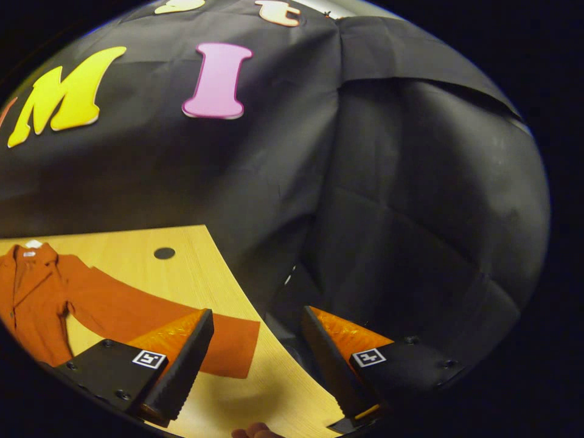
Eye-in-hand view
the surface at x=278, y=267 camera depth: 80.5 centimeters
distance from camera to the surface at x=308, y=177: 67.7 centimeters
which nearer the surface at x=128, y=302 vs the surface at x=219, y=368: The surface at x=219, y=368
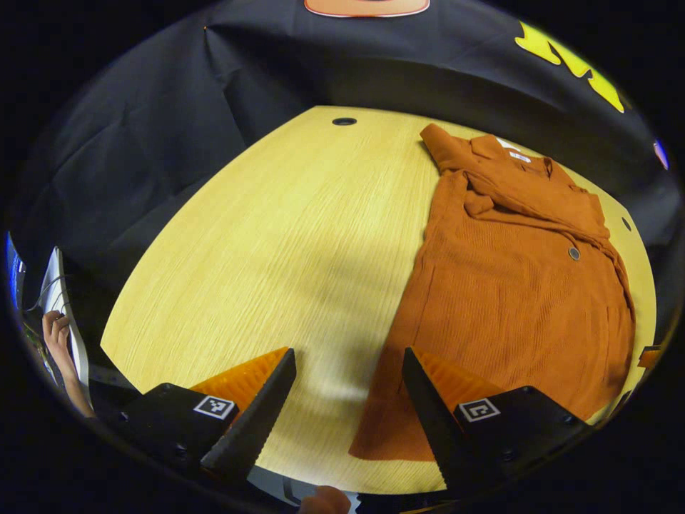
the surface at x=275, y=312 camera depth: 20.7 centimeters
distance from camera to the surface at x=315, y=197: 30.0 centimeters
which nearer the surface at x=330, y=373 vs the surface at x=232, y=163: The surface at x=330, y=373
